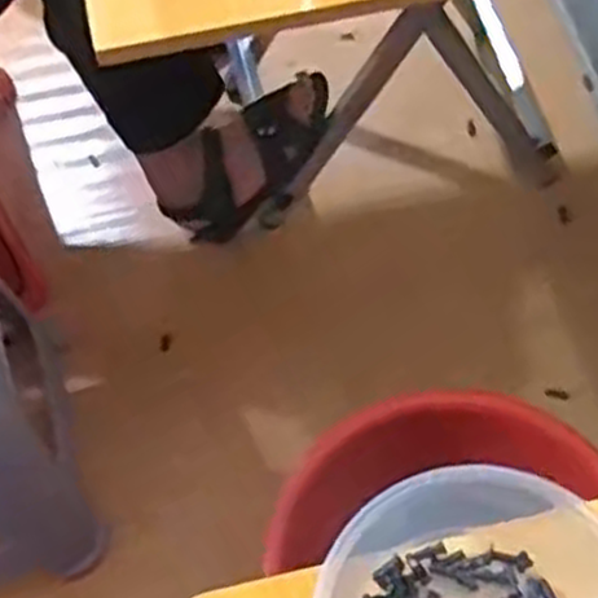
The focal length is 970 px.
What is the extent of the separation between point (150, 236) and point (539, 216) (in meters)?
0.480

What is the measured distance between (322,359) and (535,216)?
317 millimetres

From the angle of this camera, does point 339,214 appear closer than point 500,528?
No

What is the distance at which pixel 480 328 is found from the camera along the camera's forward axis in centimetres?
112.1

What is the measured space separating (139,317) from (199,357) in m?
0.089

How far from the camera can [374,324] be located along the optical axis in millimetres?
1142

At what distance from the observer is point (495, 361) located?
1098 mm

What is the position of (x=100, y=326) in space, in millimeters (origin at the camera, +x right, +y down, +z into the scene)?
(-234, 34, 1150)

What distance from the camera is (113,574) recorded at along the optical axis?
3.360 ft

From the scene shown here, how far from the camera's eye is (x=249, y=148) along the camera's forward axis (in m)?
1.120

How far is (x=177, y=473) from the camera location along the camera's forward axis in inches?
42.49

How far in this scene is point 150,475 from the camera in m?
1.074

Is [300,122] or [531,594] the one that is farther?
[300,122]

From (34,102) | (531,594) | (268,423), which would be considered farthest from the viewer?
(34,102)

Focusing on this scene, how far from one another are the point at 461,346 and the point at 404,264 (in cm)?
12.2

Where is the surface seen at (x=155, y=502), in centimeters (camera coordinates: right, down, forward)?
(-15.7, 22.5, 105.9)

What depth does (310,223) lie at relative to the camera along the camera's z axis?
118.2 cm

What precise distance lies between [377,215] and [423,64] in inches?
7.20

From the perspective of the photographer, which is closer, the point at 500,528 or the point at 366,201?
the point at 500,528

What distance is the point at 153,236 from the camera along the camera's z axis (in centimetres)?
123.2

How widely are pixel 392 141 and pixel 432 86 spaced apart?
0.082 metres

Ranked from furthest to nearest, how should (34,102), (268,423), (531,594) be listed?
1. (34,102)
2. (268,423)
3. (531,594)

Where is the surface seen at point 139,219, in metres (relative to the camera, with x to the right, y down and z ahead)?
(-0.201, -0.098, 1.241)
